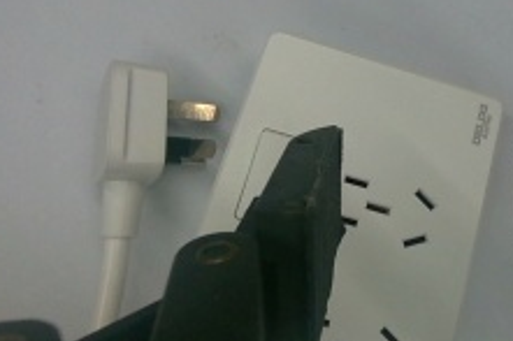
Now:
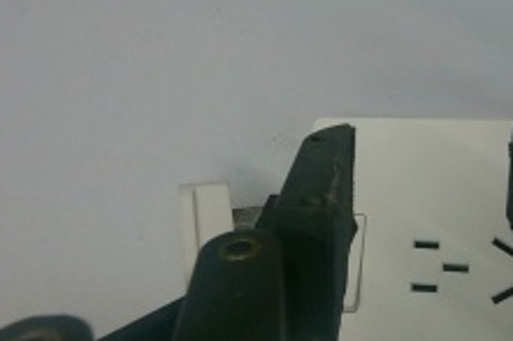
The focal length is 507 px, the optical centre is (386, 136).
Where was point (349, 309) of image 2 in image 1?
hidden
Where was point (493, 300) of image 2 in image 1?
[404, 243]
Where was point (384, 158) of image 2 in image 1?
[335, 91]
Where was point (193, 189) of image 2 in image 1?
[130, 69]
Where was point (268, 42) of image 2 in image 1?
out of view
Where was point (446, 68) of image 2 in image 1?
[406, 19]
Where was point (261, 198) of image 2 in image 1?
[189, 94]
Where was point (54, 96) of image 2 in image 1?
out of view
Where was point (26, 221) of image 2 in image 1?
out of view
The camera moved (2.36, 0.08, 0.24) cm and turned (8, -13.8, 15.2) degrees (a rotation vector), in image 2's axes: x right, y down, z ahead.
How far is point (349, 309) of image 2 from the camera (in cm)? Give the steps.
In image 1: hidden, so can't triangulate
Depth by eye: about 14.8 cm
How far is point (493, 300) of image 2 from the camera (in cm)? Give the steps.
In image 1: (404, 243)
Lens distortion: small
With the camera's turn undone = (404, 243) rotated by (-8, 13.8, -15.2) degrees = (572, 300)
Disparity in x = 572 - 493 = 79 px
Pixels from centre = 572 - 386 = 186 px
Depth = (focal length * move right - pixels from centre * move ahead) / disparity = (507 * 2.36 - 186 * 0.24) / 79 = (1196.52 - 44.64) / 79 = 1151.88 / 79 = 14.6 cm
